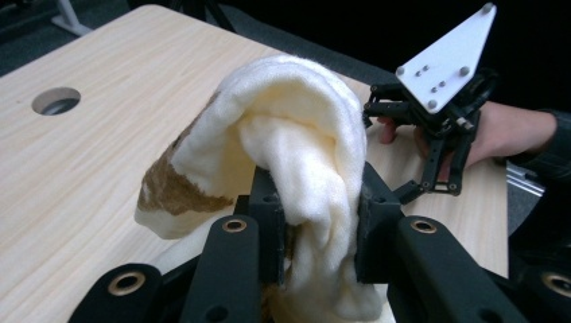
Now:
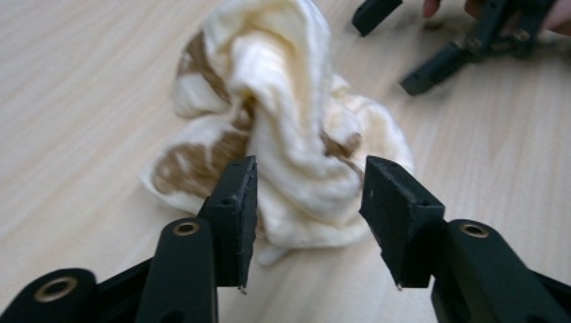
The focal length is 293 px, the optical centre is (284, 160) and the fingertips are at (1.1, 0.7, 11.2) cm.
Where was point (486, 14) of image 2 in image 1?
[430, 156]
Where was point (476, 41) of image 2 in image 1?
[425, 182]
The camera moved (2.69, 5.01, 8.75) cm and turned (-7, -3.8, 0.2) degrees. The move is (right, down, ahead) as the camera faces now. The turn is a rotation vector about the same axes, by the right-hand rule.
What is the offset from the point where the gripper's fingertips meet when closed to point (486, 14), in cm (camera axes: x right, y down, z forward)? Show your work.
Same point in image 1: (430, 156)
Lens distortion: small
With the camera's turn undone = (430, 156) rotated by (7, 3.8, -0.2) degrees = (457, 119)
Shift in y = 119 - 14 = 105 px
Pixels from centre = 119 - 160 = -41 px
Depth = (focal length * move down - pixels from centre * move ahead) / shift = (293 * 5.01 - (-41) * 8.75) / 105 = (1467.93 - (-358.75)) / 105 = 1826.68 / 105 = 17.4 cm
Right of the camera: about 12.2 cm
Down from the camera: about -8.8 cm
Offset = (right, down, depth) - fingertips = (12.2, -8.8, 17.4) - (1.1, 0.7, 11.2) = (11.1, -9.5, 6.2) cm
Between the fingers? no
